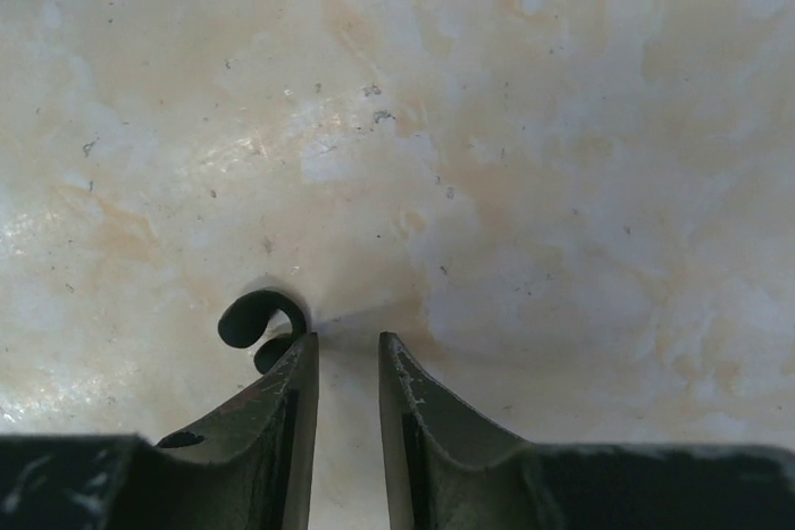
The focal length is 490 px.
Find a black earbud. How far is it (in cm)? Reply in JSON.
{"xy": [242, 324], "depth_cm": 15.2}
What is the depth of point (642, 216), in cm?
13.3
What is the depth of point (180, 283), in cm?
15.5
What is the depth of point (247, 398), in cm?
9.3
